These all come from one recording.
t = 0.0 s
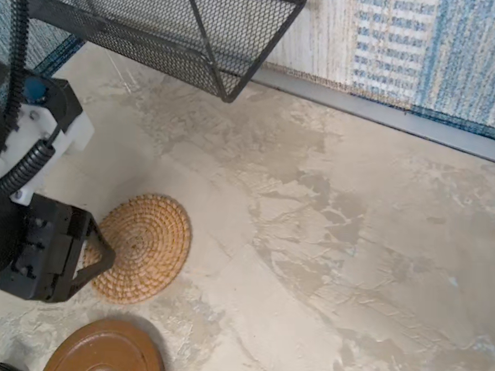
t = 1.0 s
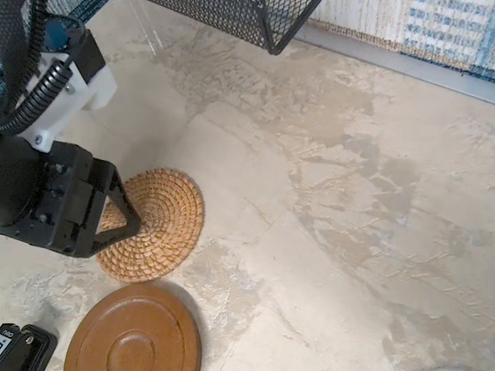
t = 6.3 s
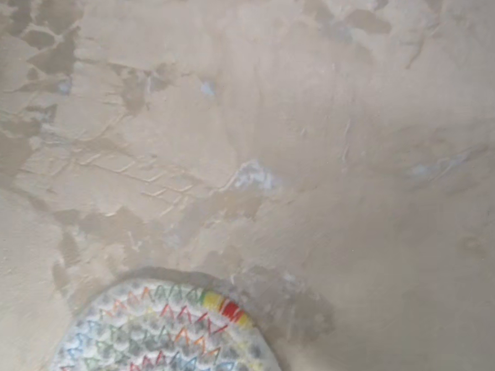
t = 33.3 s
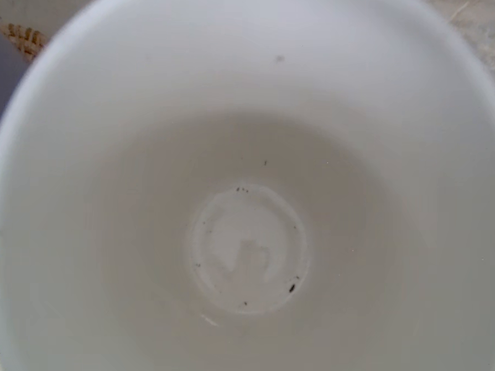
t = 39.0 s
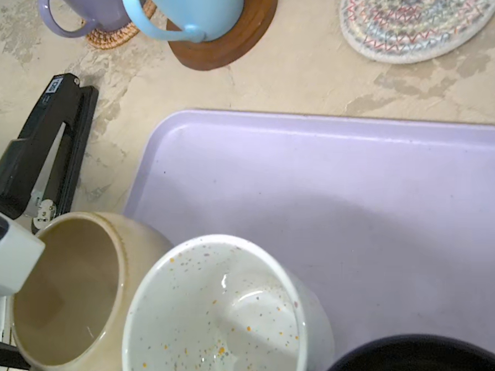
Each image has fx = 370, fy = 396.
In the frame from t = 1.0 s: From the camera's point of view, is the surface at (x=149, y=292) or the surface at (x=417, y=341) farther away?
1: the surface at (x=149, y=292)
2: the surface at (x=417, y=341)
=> 1: the surface at (x=149, y=292)
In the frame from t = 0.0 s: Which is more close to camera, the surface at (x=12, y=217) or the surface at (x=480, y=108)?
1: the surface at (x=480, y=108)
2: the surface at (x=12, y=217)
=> 2: the surface at (x=12, y=217)
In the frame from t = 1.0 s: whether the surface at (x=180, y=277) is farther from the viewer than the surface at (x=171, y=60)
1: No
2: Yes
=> 1: No
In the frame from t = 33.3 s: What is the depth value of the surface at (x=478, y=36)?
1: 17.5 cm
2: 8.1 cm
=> 1: 17.5 cm
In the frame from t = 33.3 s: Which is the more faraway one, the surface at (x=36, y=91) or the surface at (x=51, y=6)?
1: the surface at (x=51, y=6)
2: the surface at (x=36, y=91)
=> 1: the surface at (x=51, y=6)
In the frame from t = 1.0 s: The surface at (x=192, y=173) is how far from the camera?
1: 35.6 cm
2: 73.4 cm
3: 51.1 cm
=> 1: 35.6 cm
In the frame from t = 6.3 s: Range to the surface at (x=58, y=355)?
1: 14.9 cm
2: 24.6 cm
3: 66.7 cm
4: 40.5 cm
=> 1: 14.9 cm
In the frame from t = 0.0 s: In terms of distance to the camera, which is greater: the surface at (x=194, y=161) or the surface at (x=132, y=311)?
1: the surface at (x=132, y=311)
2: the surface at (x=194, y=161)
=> 2: the surface at (x=194, y=161)
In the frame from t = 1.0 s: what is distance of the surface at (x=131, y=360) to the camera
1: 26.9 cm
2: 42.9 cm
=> 1: 26.9 cm
